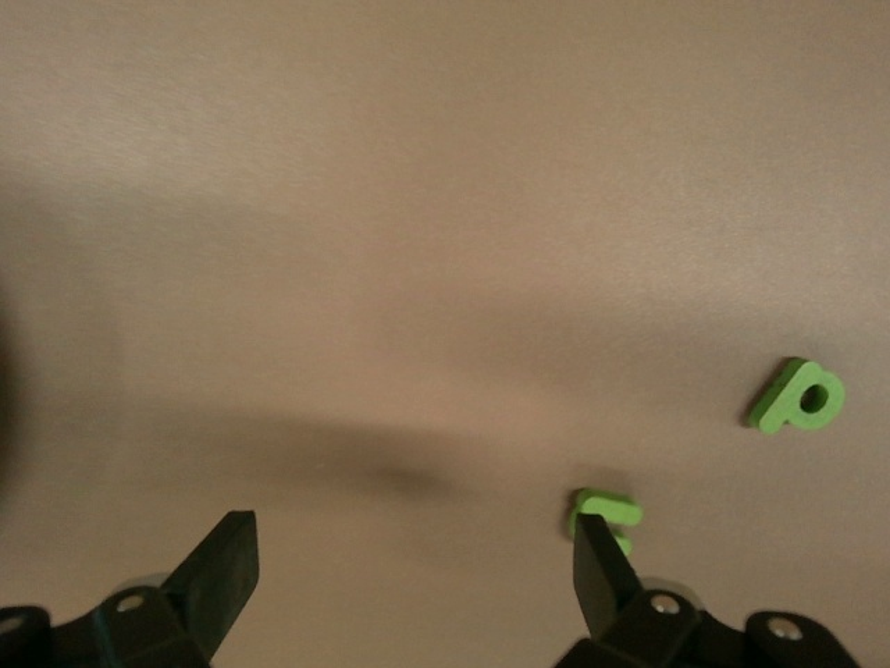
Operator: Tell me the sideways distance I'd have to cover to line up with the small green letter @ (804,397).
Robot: Right: 0.149 m
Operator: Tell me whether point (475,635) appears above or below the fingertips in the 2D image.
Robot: Below
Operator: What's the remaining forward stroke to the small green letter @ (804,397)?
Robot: About 0.048 m
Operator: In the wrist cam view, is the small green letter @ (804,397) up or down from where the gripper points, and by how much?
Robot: Up: 0.036 m
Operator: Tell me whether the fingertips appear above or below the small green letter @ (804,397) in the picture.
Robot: Below
